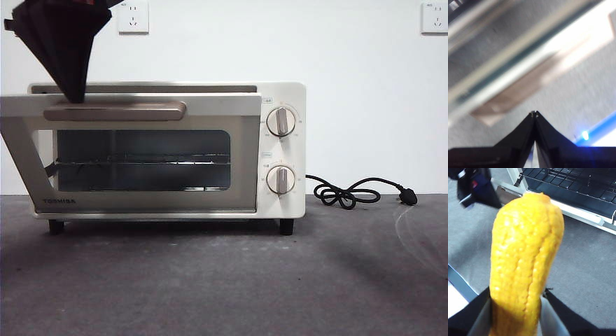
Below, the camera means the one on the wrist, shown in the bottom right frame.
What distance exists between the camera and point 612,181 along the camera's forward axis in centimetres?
48.2

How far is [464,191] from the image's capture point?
0.346 metres

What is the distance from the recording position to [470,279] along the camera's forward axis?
48.3 cm

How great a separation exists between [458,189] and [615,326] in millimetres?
375

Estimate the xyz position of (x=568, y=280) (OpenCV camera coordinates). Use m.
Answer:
(0.077, 0.061, 0.414)

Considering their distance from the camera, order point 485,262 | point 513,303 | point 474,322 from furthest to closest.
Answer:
point 485,262
point 513,303
point 474,322

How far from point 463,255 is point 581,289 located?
1.076 ft

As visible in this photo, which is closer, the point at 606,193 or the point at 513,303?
the point at 513,303

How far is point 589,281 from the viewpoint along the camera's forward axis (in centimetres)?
40.2

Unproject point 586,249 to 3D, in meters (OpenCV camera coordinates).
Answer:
(0.121, -0.006, 0.441)

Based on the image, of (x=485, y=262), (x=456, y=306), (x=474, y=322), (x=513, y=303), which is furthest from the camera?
(x=485, y=262)

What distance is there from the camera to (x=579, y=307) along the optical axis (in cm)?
38.1

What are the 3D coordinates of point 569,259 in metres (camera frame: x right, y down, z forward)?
(0.084, 0.016, 0.439)

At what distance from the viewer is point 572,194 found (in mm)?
507

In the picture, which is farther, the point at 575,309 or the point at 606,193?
the point at 606,193

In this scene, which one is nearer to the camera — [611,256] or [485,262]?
[611,256]

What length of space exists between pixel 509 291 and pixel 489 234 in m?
0.459

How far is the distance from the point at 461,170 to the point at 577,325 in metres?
0.331

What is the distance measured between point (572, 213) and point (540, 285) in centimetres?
35.9

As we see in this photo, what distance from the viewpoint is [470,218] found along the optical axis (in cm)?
60.6

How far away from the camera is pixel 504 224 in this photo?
0.317 ft

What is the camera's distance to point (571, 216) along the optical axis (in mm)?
449

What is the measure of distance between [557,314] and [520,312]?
0.023 meters
